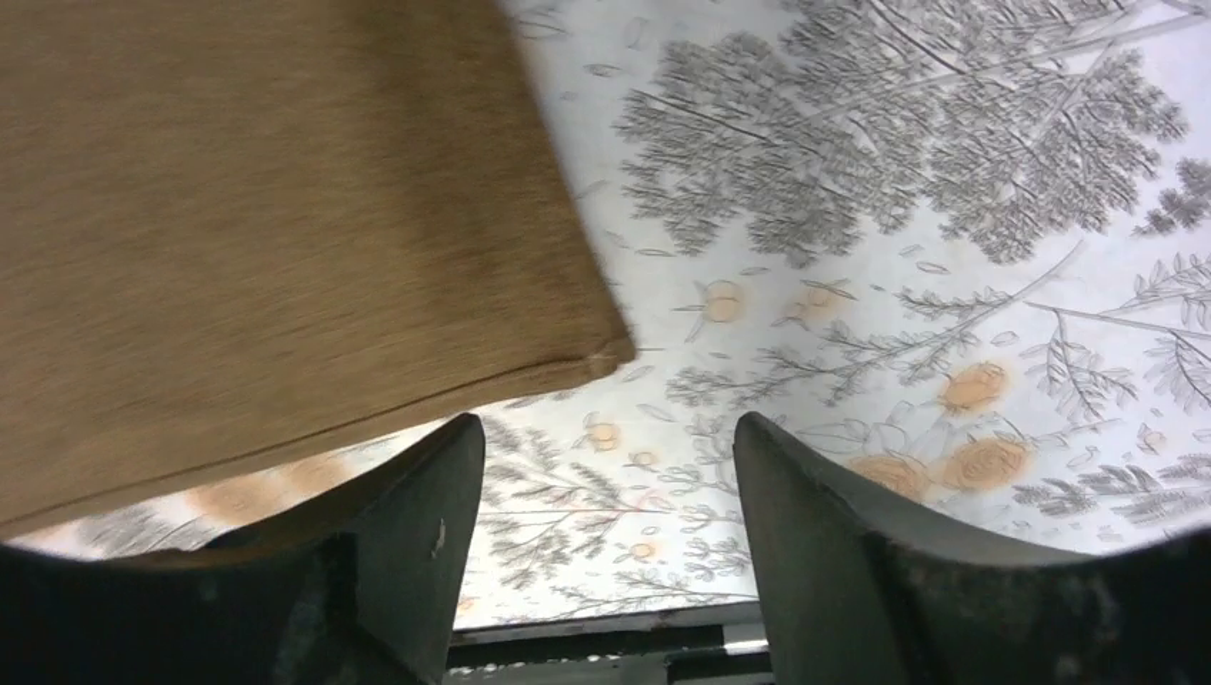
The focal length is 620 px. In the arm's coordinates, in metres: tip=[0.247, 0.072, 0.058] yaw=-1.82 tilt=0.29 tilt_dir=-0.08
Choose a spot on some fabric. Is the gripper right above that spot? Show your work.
Fabric: at (300, 277)
Where the gripper would land: (618, 308)
Gap right in the picture ≈ -0.101 m
Gap up in the picture ≈ 0.010 m
Picture right, in the arm's axes = (cos(yaw), sin(yaw)) = (cos(-1.82), sin(-1.82)) = (-0.247, -0.969)
Picture up, in the arm's axes = (-sin(yaw), cos(yaw)) = (0.969, -0.247)
Move = gap right * picture right + gap up * picture up = -0.101 * (-0.247, -0.969) + 0.010 * (0.969, -0.247) = (0.035, 0.095) m
New position = tip + move = (0.247, 0.072) + (0.035, 0.095) = (0.282, 0.167) m
Distance to move = sqrt(0.035^2 + 0.095^2) = 0.101 m
Lined up (within 0.02 m)? 0.101 >= 0.02, so no
